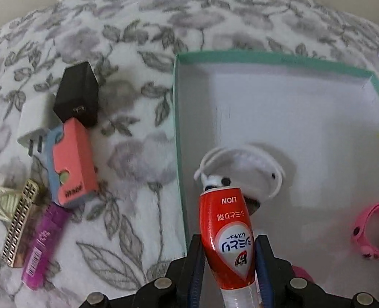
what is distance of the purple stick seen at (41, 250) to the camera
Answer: Along the camera's viewing axis, the purple stick seen at (41, 250) is 5.4 in out.
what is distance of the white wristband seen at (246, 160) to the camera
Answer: Along the camera's viewing axis, the white wristband seen at (246, 160) is 6.5 in out.
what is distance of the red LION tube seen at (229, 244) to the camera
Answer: Along the camera's viewing axis, the red LION tube seen at (229, 244) is 3.8 in out.
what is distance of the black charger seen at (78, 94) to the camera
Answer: Along the camera's viewing axis, the black charger seen at (78, 94) is 6.1 in out.
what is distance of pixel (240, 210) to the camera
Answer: Along the camera's viewing axis, pixel (240, 210) is 4.0 in out.
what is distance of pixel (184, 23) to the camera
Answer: Along the camera's viewing axis, pixel (184, 23) is 9.5 in out.
